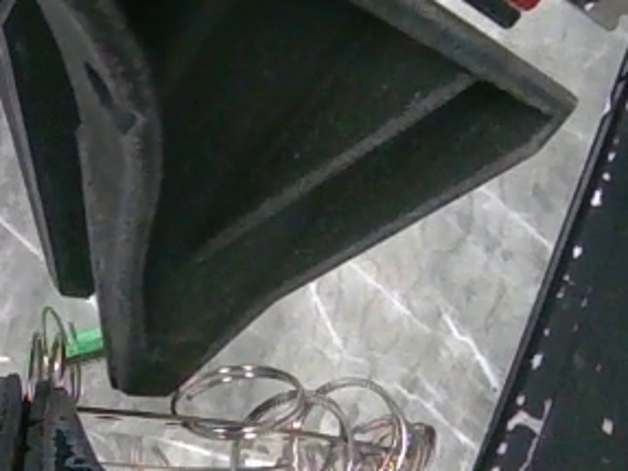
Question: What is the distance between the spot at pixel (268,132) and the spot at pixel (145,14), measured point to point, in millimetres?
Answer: Straight line: 32 millimetres.

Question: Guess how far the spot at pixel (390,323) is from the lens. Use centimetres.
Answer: 34.2 centimetres, roughly.

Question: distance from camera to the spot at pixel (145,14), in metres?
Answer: Its depth is about 0.098 metres.

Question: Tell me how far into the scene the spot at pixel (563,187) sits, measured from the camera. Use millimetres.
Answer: About 361 millimetres from the camera.

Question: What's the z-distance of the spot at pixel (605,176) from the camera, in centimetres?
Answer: It's roughly 36.3 centimetres from the lens.

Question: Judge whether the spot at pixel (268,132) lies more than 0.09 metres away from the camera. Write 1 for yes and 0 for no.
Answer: 1

